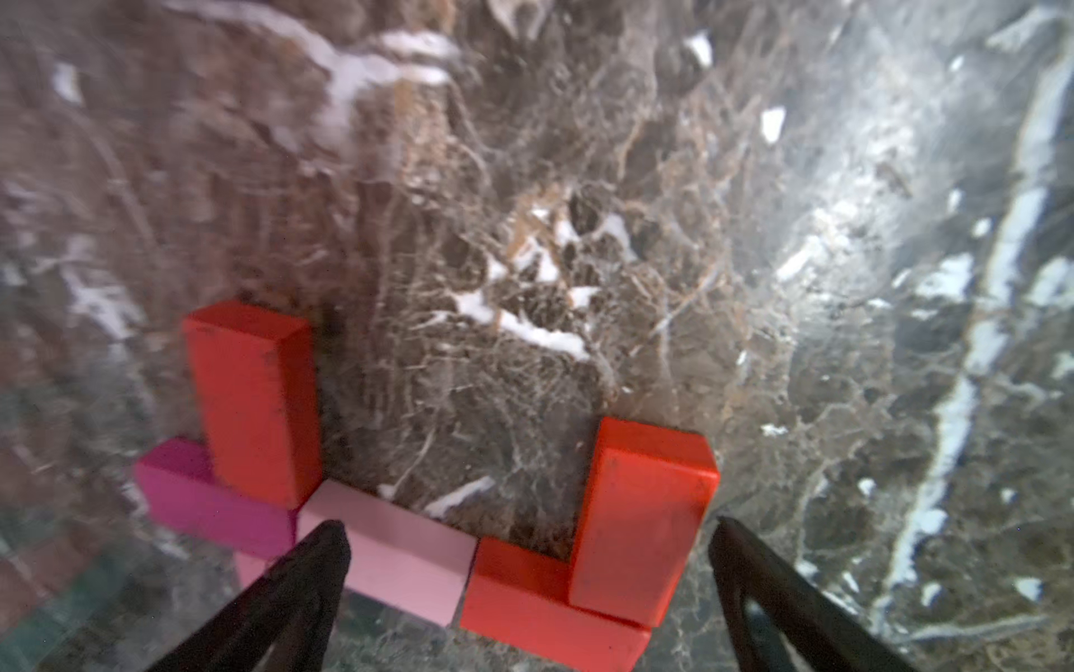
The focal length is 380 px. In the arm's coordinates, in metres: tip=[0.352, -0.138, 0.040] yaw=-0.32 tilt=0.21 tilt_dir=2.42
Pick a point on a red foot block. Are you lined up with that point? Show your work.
Red foot block: at (639, 519)
Spot straight below the gripper: (544, 462)
Offset right in the image ≈ 0.028 m
Offset up in the image ≈ -0.001 m
Image right, in the arm's axes = (cos(yaw), sin(yaw)) = (cos(-0.32), sin(-0.32)) = (0.949, -0.315)
Image up, in the arm's axes = (-sin(yaw), cos(yaw)) = (0.315, 0.949)
Move = offset right · image right + offset up · image up = 0.028 · (0.949, -0.315) + (-0.001) · (0.315, 0.949) = (0.026, -0.010) m
Goal = tip + move = (0.352, -0.138) + (0.026, -0.010) = (0.378, -0.148) m
Length of the move = √(0.026² + (-0.010)²) = 0.028 m
Lined up (within 0.02 m)? 0.028 ≥ 0.02, so no
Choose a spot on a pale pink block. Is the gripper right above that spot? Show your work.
Pale pink block: at (401, 553)
Spot straight below the gripper: (544, 462)
Offset right in the image ≈ -0.045 m
Offset up in the image ≈ -0.029 m
Image right, in the arm's axes = (cos(yaw), sin(yaw)) = (cos(-0.32), sin(-0.32)) = (0.949, -0.315)
Image up, in the arm's axes = (-sin(yaw), cos(yaw)) = (0.315, 0.949)
Move = offset right · image right + offset up · image up = -0.045 · (0.949, -0.315) + (-0.029) · (0.315, 0.949) = (-0.052, -0.013) m
Goal = tip + move = (0.352, -0.138) + (-0.052, -0.013) = (0.300, -0.151) m
Length of the move = √((-0.052)² + (-0.013)²) = 0.054 m
Lined up (within 0.02 m)? 0.054 ≥ 0.02, so no
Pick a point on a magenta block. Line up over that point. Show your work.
Magenta block: at (202, 499)
Spot straight below the gripper: (544, 462)
Offset right in the image ≈ -0.121 m
Offset up in the image ≈ -0.021 m
Image right, in the arm's axes = (cos(yaw), sin(yaw)) = (cos(-0.32), sin(-0.32)) = (0.949, -0.315)
Image up, in the arm's axes = (-sin(yaw), cos(yaw)) = (0.315, 0.949)
Move = offset right · image right + offset up · image up = -0.121 · (0.949, -0.315) + (-0.021) · (0.315, 0.949) = (-0.121, 0.018) m
Goal = tip + move = (0.352, -0.138) + (-0.121, 0.018) = (0.231, -0.120) m
Length of the move = √((-0.121)² + 0.018²) = 0.122 m
Lined up to begin with (within 0.02 m)? 0.122 ≥ 0.02, so no
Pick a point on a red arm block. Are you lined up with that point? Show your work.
Red arm block: at (255, 401)
Spot straight below the gripper: (544, 462)
Offset right in the image ≈ -0.084 m
Offset up in the image ≈ 0.022 m
Image right, in the arm's axes = (cos(yaw), sin(yaw)) = (cos(-0.32), sin(-0.32)) = (0.949, -0.315)
Image up, in the arm's axes = (-sin(yaw), cos(yaw)) = (0.315, 0.949)
Move = offset right · image right + offset up · image up = -0.084 · (0.949, -0.315) + 0.022 · (0.315, 0.949) = (-0.073, 0.047) m
Goal = tip + move = (0.352, -0.138) + (-0.073, 0.047) = (0.279, -0.091) m
Length of the move = √((-0.073)² + 0.047²) = 0.087 m
Lined up (within 0.02 m)? 0.087 ≥ 0.02, so no
